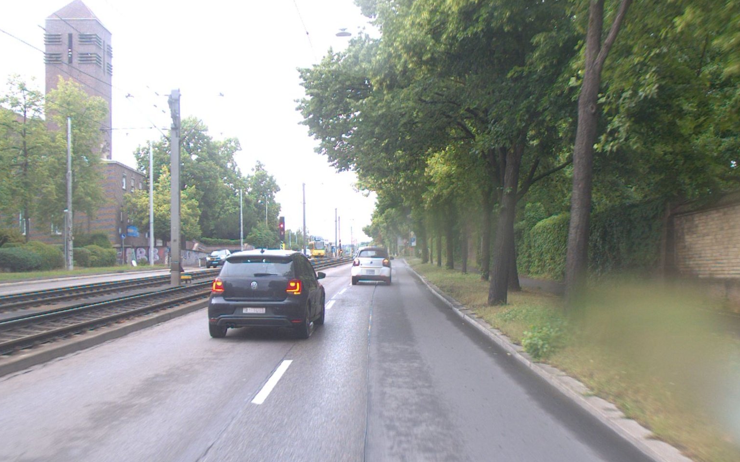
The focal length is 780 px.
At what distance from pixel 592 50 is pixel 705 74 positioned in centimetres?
672

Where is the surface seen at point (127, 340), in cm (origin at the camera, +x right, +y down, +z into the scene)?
(-384, 167, 1247)

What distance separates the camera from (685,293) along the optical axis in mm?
19389

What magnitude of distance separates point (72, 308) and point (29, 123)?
39.8m

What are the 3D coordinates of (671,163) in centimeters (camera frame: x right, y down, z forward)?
(714, -154, 1840)

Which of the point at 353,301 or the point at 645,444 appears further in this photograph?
the point at 353,301

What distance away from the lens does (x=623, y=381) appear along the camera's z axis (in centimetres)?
796

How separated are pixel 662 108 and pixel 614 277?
943 centimetres

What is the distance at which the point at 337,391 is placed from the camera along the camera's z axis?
8.38 metres

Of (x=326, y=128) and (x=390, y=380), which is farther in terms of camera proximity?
(x=326, y=128)

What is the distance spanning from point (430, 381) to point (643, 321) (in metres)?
5.91

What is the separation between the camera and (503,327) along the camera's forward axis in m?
14.0

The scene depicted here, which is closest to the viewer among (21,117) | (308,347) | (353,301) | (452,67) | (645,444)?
(645,444)

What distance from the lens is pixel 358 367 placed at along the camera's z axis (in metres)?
10.1

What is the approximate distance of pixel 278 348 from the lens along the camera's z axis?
1205 centimetres

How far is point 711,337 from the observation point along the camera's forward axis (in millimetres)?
11342

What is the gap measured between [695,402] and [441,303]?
1440cm

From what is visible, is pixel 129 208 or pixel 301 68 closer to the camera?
pixel 301 68

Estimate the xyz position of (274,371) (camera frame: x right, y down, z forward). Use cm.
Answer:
(-118, 165, 961)

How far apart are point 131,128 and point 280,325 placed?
21.2 m

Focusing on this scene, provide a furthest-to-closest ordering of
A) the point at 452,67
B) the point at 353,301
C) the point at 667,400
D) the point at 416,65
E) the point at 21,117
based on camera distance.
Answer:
the point at 21,117 > the point at 353,301 > the point at 452,67 > the point at 416,65 > the point at 667,400

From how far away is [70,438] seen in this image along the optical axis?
6.22 m

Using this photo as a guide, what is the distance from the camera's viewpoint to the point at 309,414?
23.3 feet
